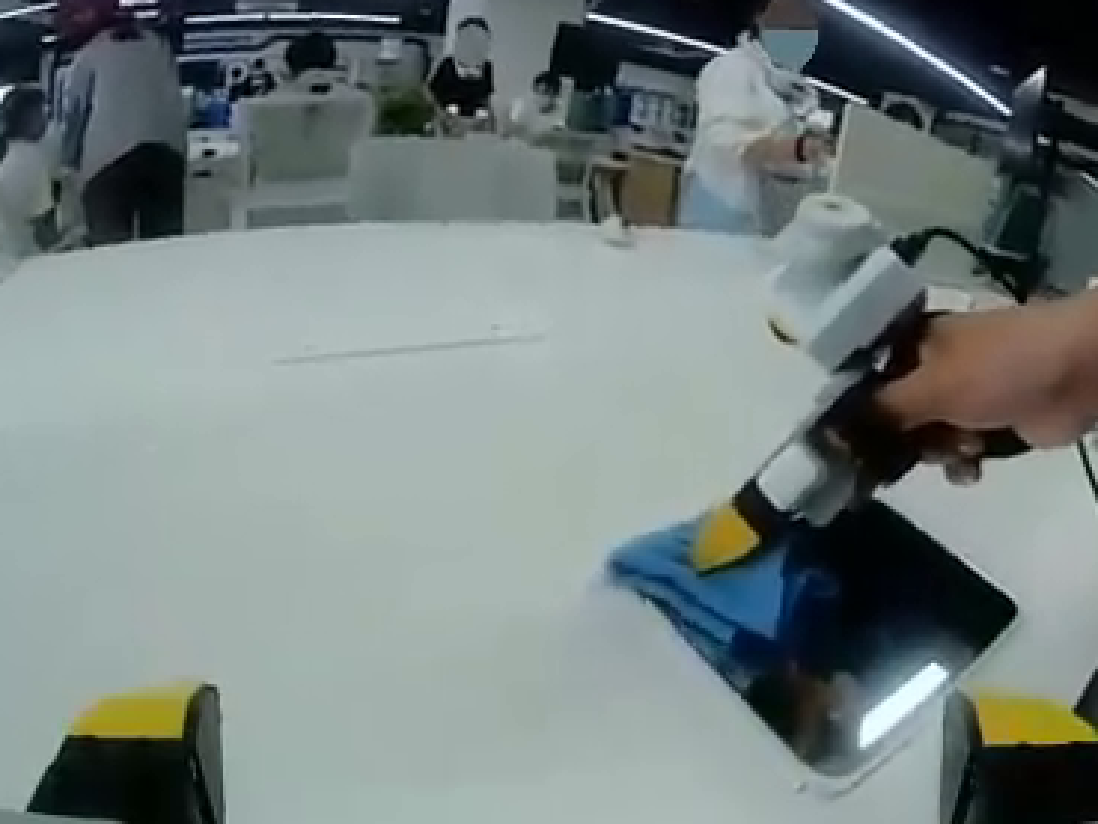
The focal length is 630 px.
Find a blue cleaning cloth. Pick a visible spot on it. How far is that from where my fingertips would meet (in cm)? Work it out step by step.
Where the fingertips would meet: at (560, 698), depth ≈ 12.4 cm
Blue cleaning cloth: at (745, 617), depth ≈ 33.2 cm
Ahead = object depth − fingertip depth = 33.2 − 12.4 = 20.8 cm
Right of the fingertips ≈ 9.8 cm
Down from the fingertips ≈ 3.9 cm
Total distance = √(ahead² + right² + down²) = √(20.8² + 9.8² + 3.9²) = 23.3 cm
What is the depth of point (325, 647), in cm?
31.5
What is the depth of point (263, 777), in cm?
23.6
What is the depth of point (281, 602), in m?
0.339
